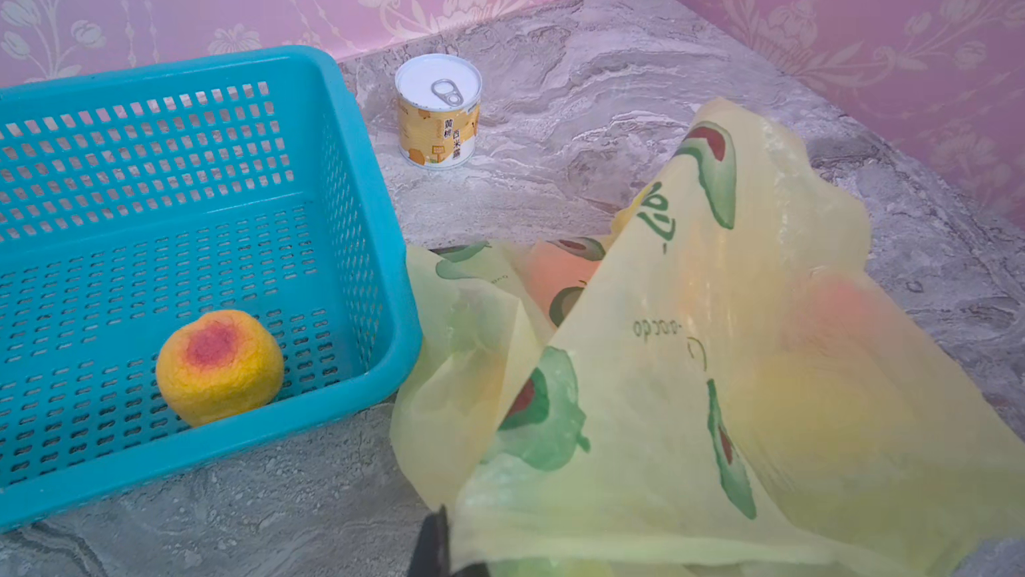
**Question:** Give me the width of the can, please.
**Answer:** roughly 0.068m

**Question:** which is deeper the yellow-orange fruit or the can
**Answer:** the can

